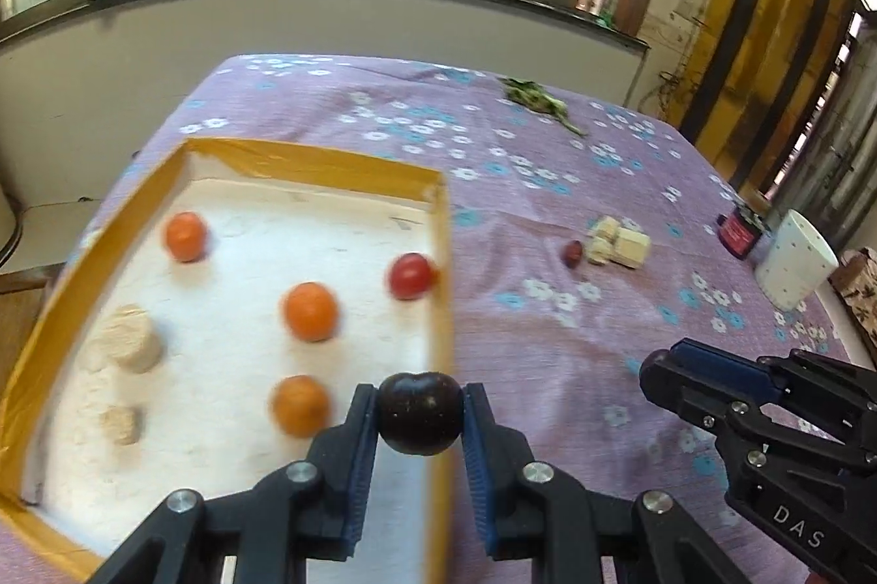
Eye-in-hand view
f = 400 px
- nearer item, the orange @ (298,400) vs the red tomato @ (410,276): the orange
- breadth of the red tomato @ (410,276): 1.3 inches
